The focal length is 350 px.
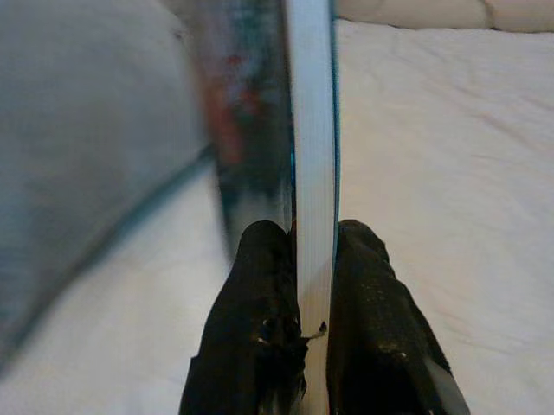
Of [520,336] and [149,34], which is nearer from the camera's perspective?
[520,336]

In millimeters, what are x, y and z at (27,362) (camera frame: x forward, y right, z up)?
(242, -172, -110)

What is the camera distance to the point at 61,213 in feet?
0.820

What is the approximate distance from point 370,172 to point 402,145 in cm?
8.3

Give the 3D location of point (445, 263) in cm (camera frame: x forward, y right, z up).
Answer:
(31.1, 15.0, -5.3)

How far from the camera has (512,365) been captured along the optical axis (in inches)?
9.60

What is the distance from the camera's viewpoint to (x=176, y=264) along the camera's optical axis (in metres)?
0.301

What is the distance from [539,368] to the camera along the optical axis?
242 mm

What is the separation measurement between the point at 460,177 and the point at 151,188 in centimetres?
34.3

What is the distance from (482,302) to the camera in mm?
281

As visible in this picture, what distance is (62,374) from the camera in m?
0.238

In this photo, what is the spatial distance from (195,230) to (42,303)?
0.130m

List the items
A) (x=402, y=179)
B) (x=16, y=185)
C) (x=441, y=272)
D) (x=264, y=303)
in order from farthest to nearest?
(x=402, y=179) > (x=441, y=272) > (x=16, y=185) > (x=264, y=303)

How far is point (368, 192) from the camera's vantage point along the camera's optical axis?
0.385m

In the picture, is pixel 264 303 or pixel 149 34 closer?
pixel 264 303

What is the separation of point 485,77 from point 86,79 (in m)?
0.668

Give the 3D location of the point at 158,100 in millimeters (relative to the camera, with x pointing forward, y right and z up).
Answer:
(323, -109, 96)

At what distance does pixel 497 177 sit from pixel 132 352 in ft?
1.375

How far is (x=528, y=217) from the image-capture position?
357 mm

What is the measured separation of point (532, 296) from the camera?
285mm

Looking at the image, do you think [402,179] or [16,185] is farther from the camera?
[402,179]

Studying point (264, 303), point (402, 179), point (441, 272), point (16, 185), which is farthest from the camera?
point (402, 179)
